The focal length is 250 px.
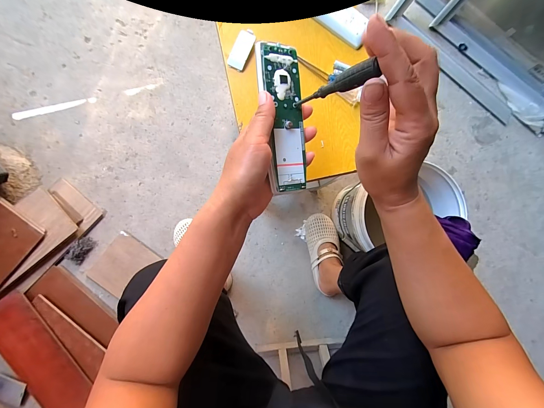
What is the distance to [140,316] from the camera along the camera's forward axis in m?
0.240

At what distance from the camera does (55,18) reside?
2.590 feet

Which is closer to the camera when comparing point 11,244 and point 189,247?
point 189,247

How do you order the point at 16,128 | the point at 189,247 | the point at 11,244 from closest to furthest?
the point at 189,247 → the point at 11,244 → the point at 16,128

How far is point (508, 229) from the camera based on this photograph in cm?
86.8

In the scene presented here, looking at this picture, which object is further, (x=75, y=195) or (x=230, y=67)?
(x=75, y=195)

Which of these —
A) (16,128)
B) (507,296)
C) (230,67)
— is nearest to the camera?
(230,67)

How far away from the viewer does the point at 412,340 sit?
32.7cm

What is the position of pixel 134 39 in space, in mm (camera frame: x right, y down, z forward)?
(-449, -536, 806)

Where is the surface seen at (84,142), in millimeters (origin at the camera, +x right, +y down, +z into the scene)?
(-595, -196, 784)

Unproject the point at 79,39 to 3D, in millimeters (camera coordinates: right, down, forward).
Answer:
(-620, -529, 796)

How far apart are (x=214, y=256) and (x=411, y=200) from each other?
0.200 meters

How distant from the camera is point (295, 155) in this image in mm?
275

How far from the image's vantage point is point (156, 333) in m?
0.234

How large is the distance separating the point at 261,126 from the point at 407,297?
261 mm

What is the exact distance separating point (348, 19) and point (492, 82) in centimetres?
83.1

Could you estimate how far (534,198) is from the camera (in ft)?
2.907

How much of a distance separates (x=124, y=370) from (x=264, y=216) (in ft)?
1.965

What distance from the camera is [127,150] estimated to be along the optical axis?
0.790 metres

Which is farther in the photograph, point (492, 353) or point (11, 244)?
point (11, 244)

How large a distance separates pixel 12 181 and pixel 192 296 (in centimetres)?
85.4

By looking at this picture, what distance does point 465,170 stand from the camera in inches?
34.36

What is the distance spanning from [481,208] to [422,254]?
853mm
